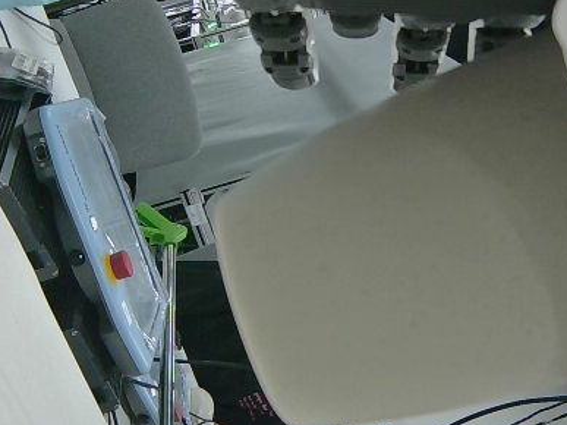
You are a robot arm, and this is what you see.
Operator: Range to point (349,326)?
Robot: About 11.5cm
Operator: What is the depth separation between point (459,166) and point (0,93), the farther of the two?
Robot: About 62.1cm
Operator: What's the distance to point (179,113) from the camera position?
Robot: About 187.0cm
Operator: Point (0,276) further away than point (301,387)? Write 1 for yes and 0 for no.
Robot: 1
